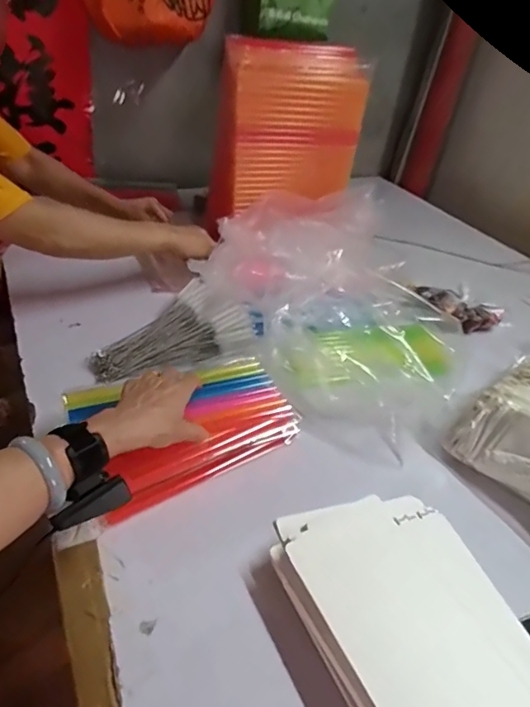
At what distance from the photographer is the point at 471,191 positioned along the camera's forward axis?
156.4 centimetres

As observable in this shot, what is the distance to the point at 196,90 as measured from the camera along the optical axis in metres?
1.28

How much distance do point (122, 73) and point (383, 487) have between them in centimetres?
112.7

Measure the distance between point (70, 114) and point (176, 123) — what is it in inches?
11.18

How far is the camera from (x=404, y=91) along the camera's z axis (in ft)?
5.02

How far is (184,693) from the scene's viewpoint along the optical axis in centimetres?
41.0

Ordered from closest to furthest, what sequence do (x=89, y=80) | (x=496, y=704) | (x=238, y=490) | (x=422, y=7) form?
(x=496, y=704) < (x=238, y=490) < (x=89, y=80) < (x=422, y=7)

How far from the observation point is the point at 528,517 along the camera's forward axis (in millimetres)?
607

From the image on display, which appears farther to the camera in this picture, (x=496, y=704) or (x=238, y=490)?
(x=238, y=490)

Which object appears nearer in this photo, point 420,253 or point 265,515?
point 265,515

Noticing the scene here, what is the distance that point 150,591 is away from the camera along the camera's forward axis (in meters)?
0.47

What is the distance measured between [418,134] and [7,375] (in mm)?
1397

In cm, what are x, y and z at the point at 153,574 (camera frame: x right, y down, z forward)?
(-11.6, 22.8, 48.6)

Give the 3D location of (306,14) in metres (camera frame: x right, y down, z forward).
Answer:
(0.098, -0.831, 1.192)

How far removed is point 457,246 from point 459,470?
2.466 feet

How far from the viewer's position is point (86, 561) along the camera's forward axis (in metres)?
0.48

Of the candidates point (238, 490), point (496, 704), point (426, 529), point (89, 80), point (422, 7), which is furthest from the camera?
point (422, 7)

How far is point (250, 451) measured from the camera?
2.041 feet

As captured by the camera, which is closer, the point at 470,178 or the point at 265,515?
the point at 265,515

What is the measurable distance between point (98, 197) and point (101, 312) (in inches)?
12.06

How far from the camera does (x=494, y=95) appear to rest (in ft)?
4.67

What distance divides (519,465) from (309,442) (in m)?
0.26

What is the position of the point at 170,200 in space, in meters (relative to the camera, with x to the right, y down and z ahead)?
(-0.246, -0.391, 1.218)
